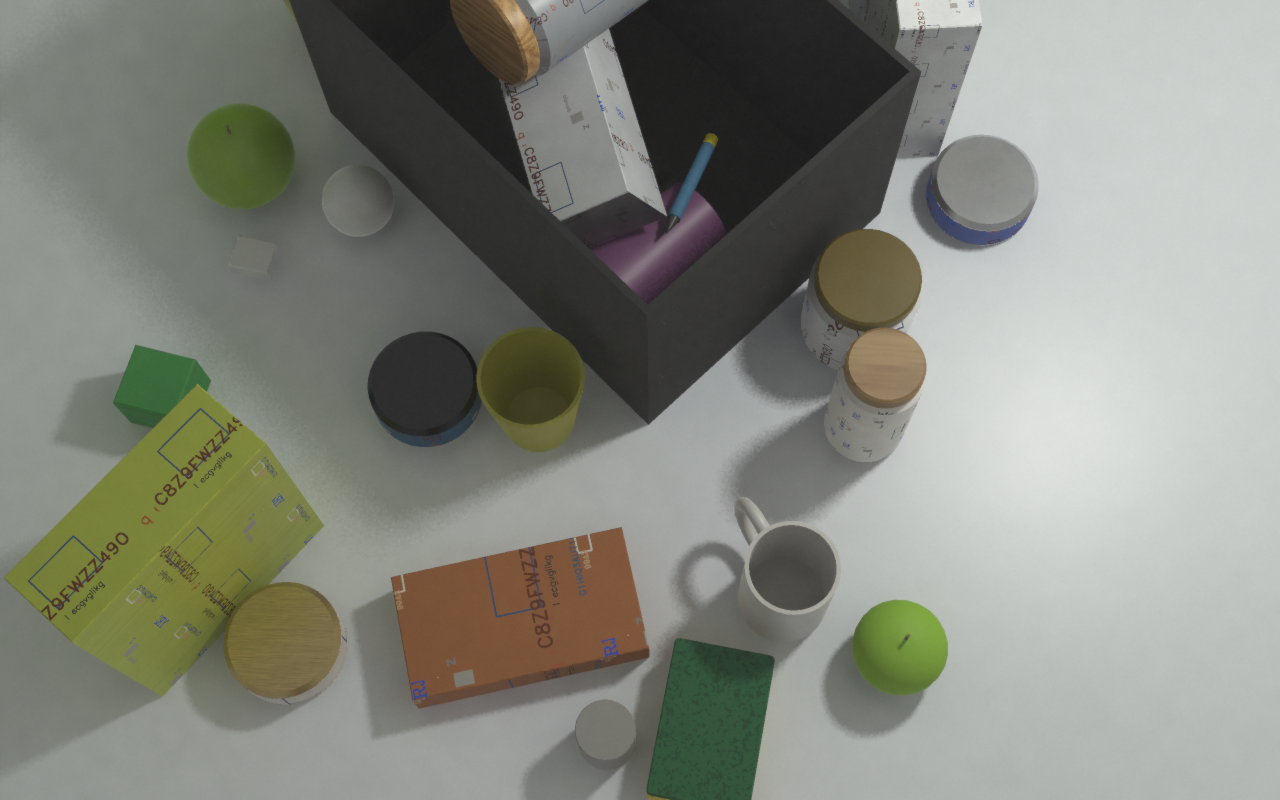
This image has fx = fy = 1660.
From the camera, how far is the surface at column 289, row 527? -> Roughly 3.9 feet.
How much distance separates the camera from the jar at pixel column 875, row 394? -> The camera is 3.8 feet from the jar at pixel column 875, row 394.
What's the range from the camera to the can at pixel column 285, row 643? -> 3.9 feet.
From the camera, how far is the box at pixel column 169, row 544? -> I'd say 3.4 feet.
